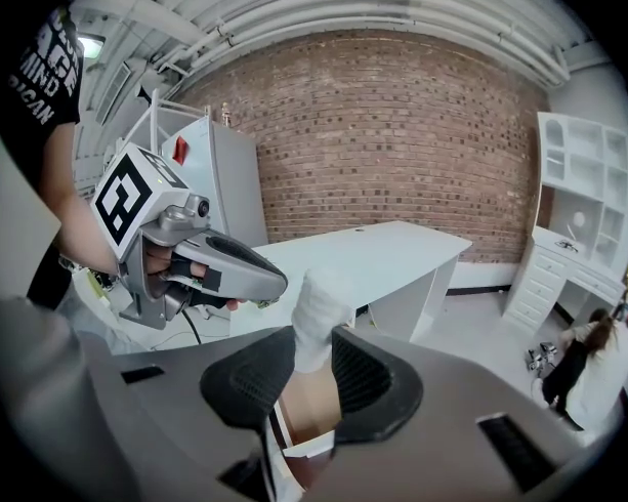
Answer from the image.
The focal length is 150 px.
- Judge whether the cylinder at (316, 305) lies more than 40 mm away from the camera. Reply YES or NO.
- YES
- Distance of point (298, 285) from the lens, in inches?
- 18.3 in
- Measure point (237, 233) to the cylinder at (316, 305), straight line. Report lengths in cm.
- 106.4 cm
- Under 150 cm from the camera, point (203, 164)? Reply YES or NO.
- YES
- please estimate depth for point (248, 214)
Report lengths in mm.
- 1126 mm
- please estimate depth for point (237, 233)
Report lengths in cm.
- 100.6 cm
